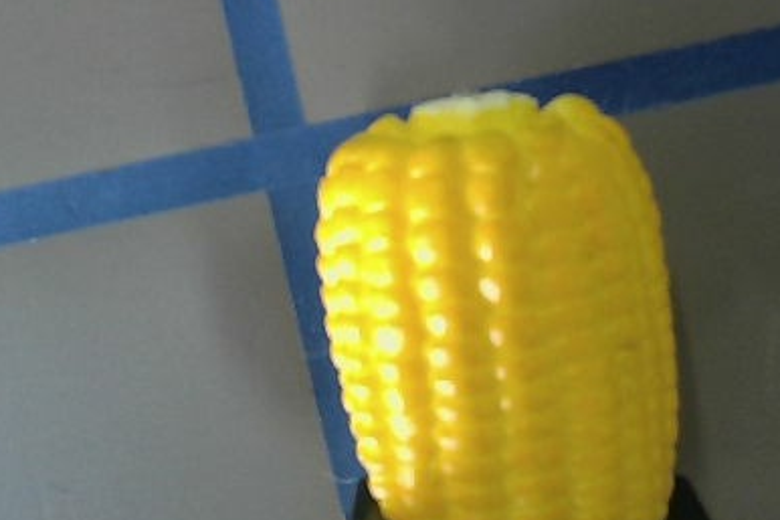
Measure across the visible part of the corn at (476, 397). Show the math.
Physical size ≈ 4.8 cm
Opposite edges: (350, 414), (673, 372)
Size in the image = √((673 - 350)² + (414 - 372)²) = 326 px
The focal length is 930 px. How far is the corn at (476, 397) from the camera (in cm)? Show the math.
Depth = focal length × physical size / size in the image = 930 × 4.8 / 326 = 13.7 cm
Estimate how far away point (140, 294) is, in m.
0.17
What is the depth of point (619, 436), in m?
0.13
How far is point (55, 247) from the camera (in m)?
0.17
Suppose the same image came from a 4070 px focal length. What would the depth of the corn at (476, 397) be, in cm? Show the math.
Depth = focal length × physical size / size in the image = 4070 × 4.8 / 326 = 59.9 cm
